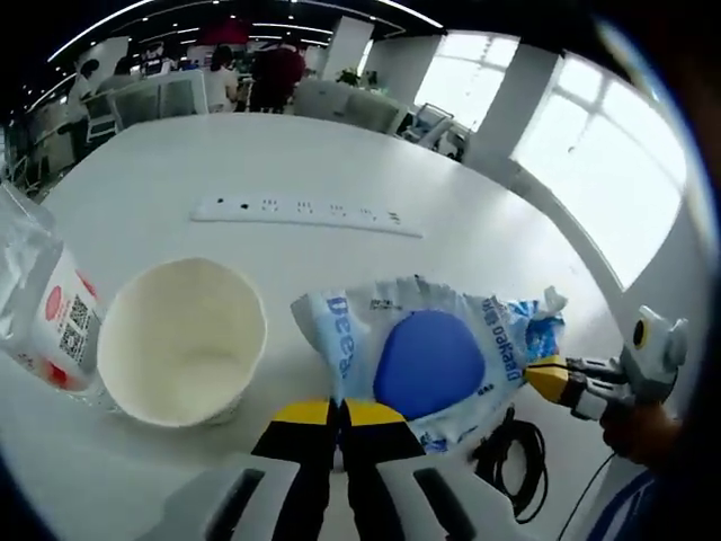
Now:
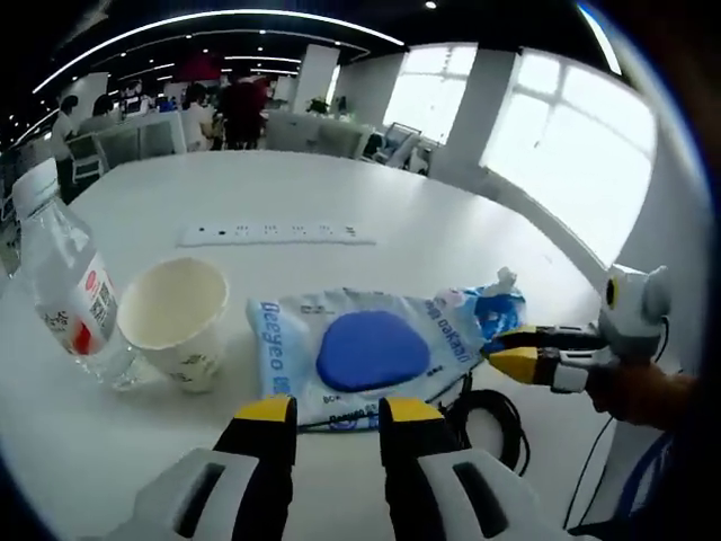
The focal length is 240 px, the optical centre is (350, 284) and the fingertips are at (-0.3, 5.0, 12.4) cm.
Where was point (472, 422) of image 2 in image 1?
[508, 458]
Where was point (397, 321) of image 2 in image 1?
[459, 326]
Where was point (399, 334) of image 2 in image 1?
[459, 342]
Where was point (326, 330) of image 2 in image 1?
[390, 332]
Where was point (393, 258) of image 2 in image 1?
[441, 254]
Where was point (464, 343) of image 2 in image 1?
[517, 356]
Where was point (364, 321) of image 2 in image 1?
[429, 324]
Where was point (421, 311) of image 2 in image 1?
[479, 314]
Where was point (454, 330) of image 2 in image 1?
[509, 341]
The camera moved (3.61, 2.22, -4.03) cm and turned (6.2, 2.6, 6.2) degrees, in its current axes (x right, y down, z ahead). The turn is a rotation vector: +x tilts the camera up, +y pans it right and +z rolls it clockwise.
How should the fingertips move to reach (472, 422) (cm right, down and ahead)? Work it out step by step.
Match in image 1: (508, 458)
Lens distortion: too large to triangulate
Depth ≈ 17.3 cm
Right of the camera ≈ 11.3 cm
Down from the camera ≈ 12.8 cm
From the fingertips = (right, down, depth) − fingertips = (11.3, 12.8, 17.3) − (-0.3, 5.0, 12.4) = (11.6, 7.8, 4.9) cm
If I closed now, would that point be between the fingertips? no
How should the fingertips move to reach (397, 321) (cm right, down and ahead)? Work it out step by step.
Match in image 1: (459, 326)
Lens distortion: too large to triangulate
Depth ≈ 22.9 cm
Right of the camera = (x − centre x) × depth ÷ focal length = (397 − 350) × 22.9 ÷ 240 = 4.5 cm
Down from the camera = (y − centre y) × depth ÷ focal length = (321 − 284) × 22.9 ÷ 240 = 3.5 cm
From the fingertips = (right, down, depth) − fingertips = (4.5, 3.5, 22.9) − (-0.3, 5.0, 12.4) = (4.8, -1.5, 10.5) cm
If I closed now, would that point be between the fingertips? no
